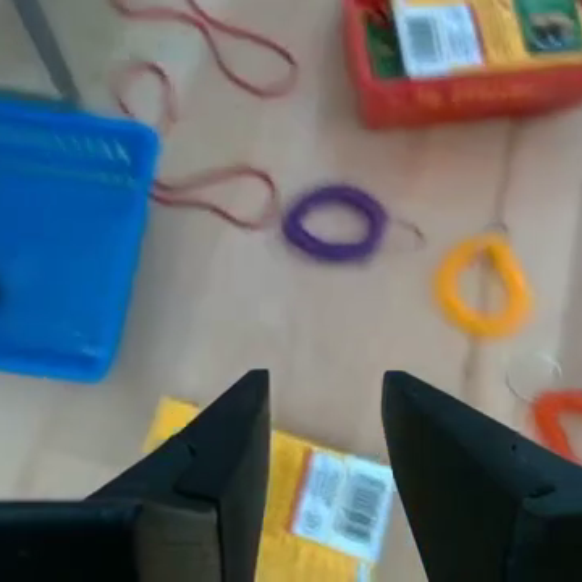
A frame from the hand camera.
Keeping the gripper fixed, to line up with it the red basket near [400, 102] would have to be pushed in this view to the left.
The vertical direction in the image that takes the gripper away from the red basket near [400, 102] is down.
